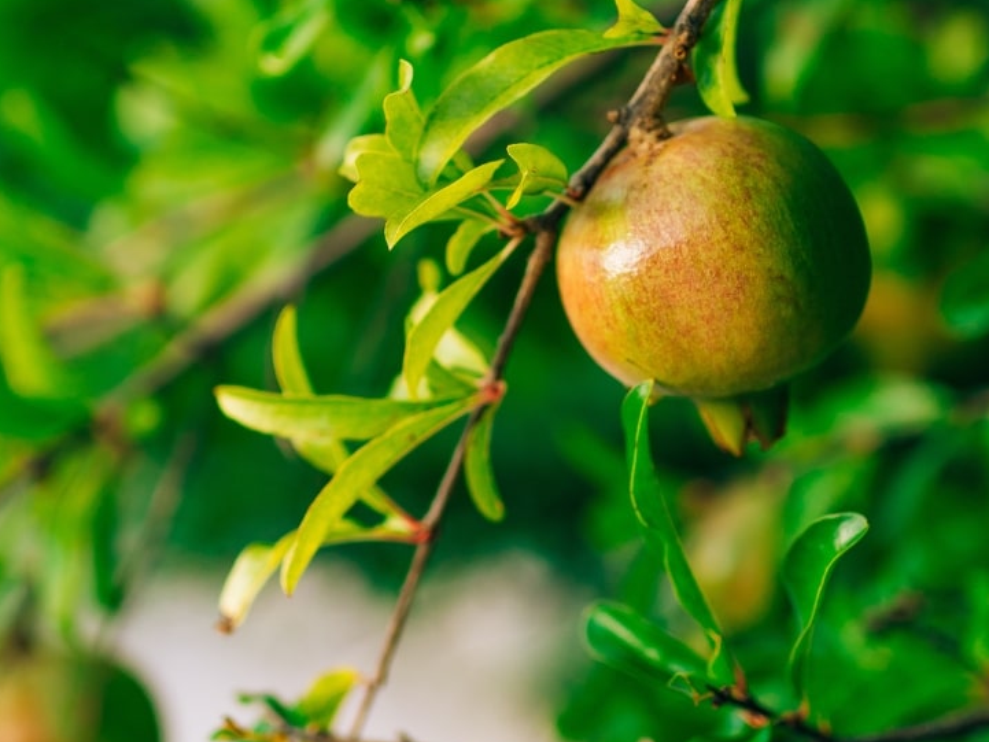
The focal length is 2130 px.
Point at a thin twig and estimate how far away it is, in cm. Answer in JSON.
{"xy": [402, 613], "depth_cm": 47.2}
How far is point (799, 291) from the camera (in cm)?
42.8
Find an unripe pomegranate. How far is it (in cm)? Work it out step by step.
Position in the image: (716, 265)
Edge pixels: (578, 331), (853, 202)
Apparent size = sqrt((853 - 578)^2 + (331 - 202)^2) = 304 px
Real size: about 6.2 cm
Distance from the camera = focal length * real size / apparent size = 2130 * 6.2 / 304 = 43.4 cm
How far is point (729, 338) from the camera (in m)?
0.43
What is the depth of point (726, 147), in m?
0.43
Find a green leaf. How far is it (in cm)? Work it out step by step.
Position in the image: (663, 527)
Edge pixels: (623, 402), (719, 682)
Apparent size = sqrt((719 - 623)^2 + (682 - 402)^2) = 296 px
Real size: about 6.6 cm
Distance from the camera = focal length * real size / apparent size = 2130 * 6.6 / 296 = 47.5 cm
